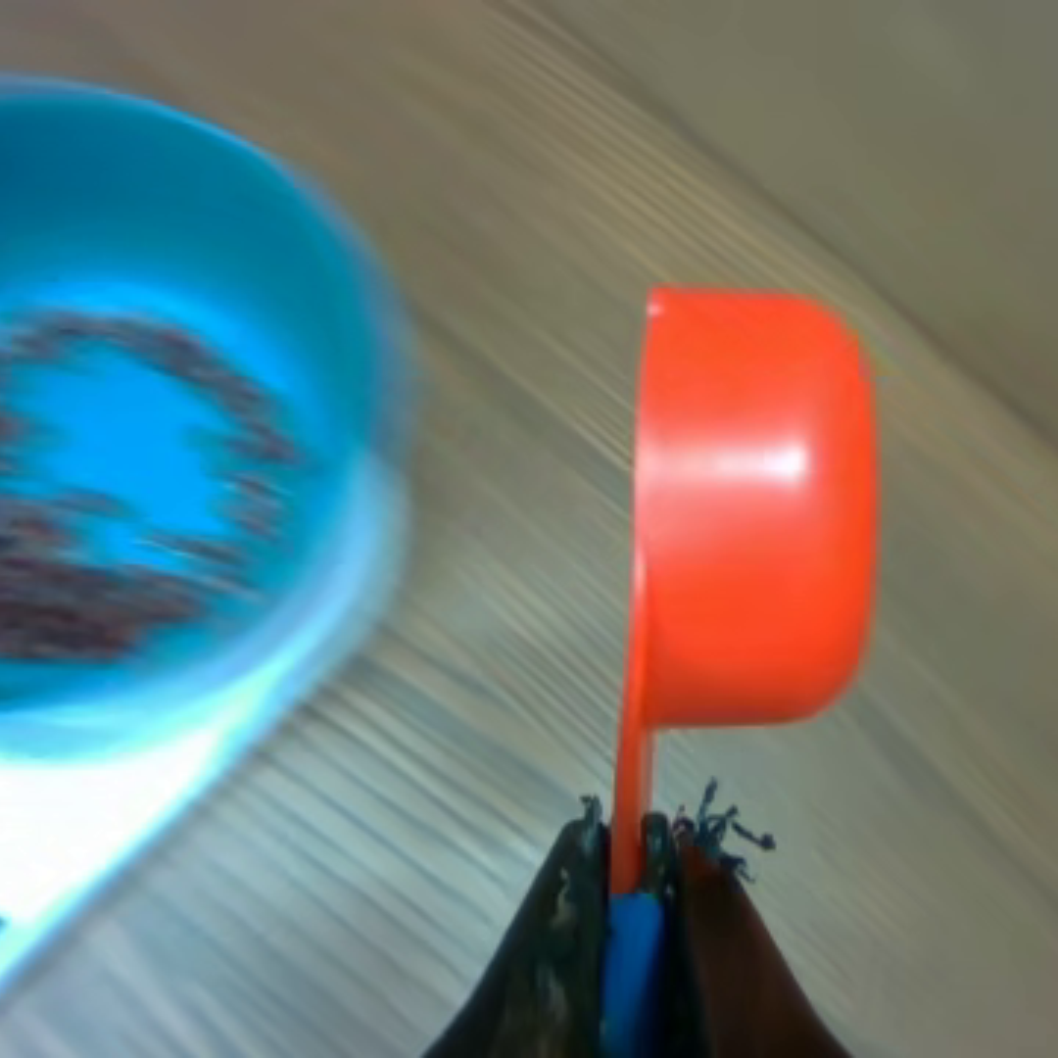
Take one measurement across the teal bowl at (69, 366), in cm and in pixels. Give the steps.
Real size ≈ 16.4 cm
Opposite edges: (69, 83), (69, 706)
Size in the image = 706 - 83 = 623 px
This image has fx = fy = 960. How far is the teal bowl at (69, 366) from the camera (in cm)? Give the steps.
Depth = focal length × real size / size in the image = 960 × 16.4 / 623 = 25.3 cm
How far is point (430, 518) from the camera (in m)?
0.341
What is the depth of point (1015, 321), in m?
0.400
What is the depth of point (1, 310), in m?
0.279
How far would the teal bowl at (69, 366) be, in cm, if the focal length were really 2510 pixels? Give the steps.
Depth = focal length × real size / size in the image = 2510 × 16.4 / 623 = 66.1 cm
